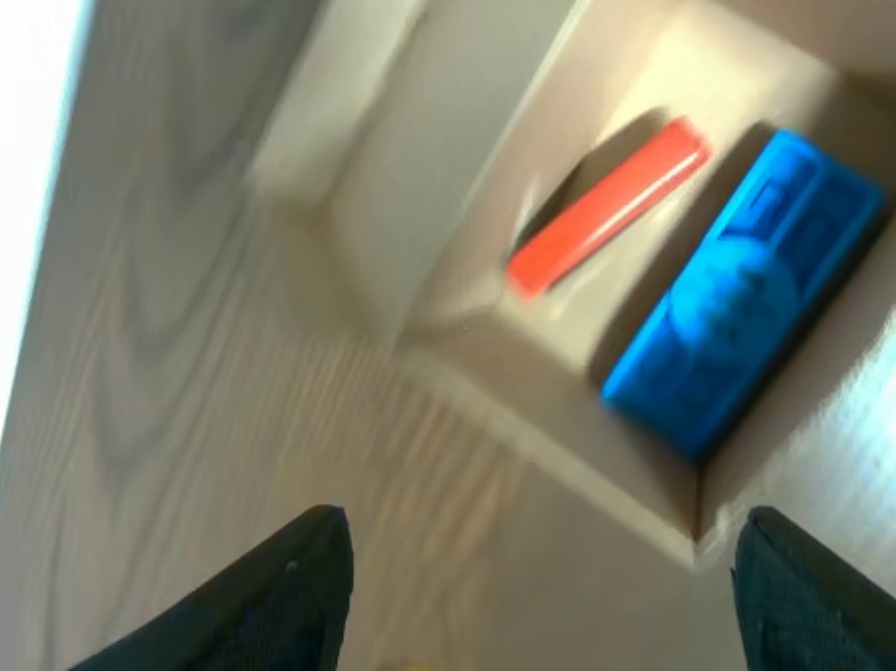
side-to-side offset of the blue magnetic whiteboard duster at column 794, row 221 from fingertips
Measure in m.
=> right by 0.110 m
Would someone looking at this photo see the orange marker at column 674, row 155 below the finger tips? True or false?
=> false
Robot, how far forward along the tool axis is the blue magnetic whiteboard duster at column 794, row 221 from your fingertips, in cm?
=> approx. 19.5 cm
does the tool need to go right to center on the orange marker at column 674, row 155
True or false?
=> true
